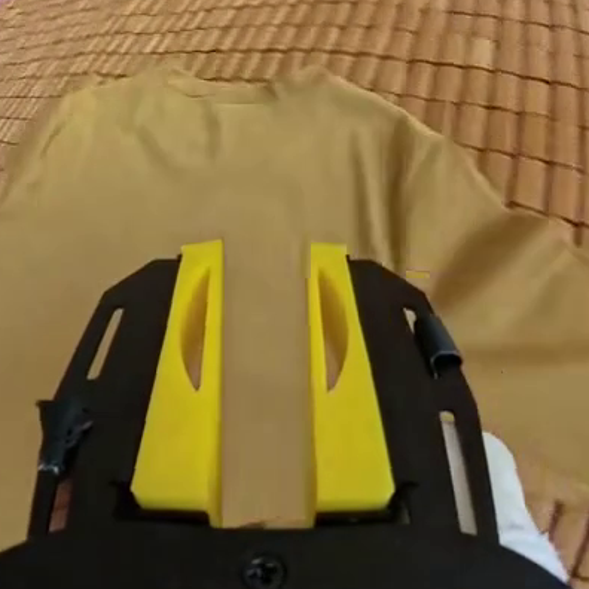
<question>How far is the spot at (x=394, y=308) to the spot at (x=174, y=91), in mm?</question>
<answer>386 millimeters</answer>
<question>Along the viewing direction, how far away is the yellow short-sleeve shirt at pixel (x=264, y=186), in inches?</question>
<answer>12.3 inches</answer>
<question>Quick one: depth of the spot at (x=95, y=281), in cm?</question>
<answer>32.8 centimeters</answer>
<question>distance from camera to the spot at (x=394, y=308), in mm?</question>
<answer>93 millimeters</answer>
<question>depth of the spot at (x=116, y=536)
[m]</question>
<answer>0.050 meters</answer>
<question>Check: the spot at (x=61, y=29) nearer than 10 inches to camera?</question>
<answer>no</answer>
